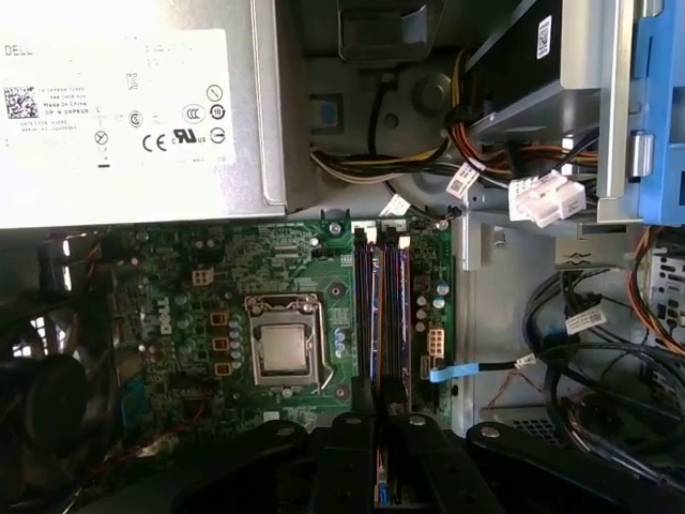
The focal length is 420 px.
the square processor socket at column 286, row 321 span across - 5.0 cm
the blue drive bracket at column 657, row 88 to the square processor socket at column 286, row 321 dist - 23.2 cm
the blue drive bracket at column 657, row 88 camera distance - 13.0 cm
